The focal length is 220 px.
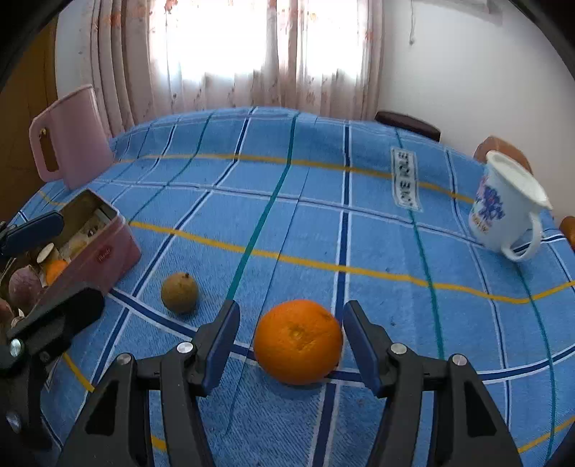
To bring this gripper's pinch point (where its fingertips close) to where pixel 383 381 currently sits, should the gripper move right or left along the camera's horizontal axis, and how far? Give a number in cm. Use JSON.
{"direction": "right", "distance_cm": 3.1}

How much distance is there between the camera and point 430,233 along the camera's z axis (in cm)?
19.6

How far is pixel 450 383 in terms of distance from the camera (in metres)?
0.049

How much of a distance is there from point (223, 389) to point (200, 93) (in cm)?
123.8

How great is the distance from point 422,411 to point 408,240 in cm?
15.0

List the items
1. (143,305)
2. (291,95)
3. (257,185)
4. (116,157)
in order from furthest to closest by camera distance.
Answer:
(291,95) → (116,157) → (257,185) → (143,305)

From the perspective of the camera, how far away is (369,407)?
0.092 m

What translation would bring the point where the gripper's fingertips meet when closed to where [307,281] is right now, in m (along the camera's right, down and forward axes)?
(0.011, -0.012, 0.027)

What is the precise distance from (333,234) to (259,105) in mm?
1302

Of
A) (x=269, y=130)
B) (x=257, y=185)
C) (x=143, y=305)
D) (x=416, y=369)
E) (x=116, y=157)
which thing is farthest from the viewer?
(x=116, y=157)

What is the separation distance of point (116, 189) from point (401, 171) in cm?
41.9

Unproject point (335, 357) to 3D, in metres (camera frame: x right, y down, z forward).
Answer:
(0.022, 0.054, 0.097)

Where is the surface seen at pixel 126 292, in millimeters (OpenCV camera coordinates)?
(-133, 36, 140)

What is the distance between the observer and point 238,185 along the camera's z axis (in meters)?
0.244

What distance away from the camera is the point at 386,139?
0.828 feet

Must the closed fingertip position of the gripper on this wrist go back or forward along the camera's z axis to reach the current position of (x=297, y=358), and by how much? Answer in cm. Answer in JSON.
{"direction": "back", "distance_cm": 3.8}

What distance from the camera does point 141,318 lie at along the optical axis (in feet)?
0.419

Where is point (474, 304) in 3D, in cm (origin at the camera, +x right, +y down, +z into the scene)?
(15.8, 4.9, 13.4)

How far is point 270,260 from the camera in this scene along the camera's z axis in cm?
16.9

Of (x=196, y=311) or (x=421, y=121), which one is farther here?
(x=421, y=121)

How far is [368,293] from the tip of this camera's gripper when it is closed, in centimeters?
5.7

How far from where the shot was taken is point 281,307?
10.9cm

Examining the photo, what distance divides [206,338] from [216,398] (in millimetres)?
52

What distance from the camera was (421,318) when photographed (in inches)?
5.08

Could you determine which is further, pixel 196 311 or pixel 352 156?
pixel 352 156

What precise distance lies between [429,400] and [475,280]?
12.9cm

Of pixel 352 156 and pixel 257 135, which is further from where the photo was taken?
pixel 257 135
